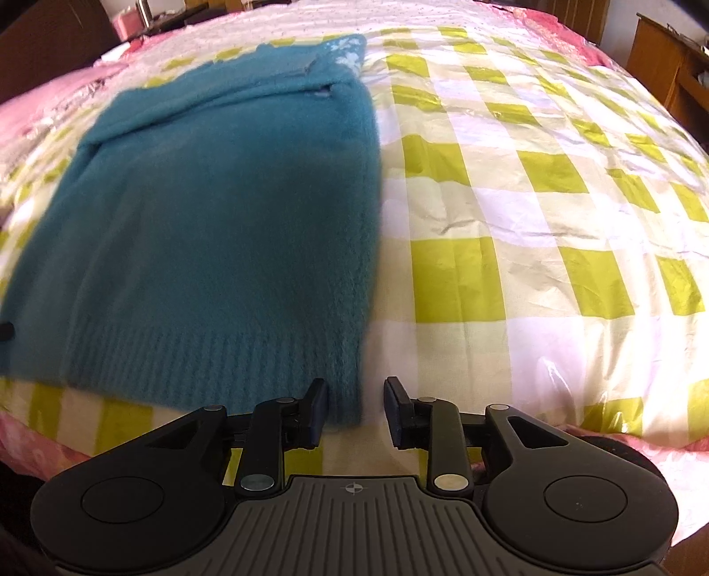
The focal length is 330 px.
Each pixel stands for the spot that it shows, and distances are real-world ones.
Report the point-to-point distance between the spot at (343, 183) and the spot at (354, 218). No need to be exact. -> ~32 mm
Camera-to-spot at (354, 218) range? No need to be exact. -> ~204 mm
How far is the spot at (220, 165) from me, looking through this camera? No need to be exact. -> ~245 mm
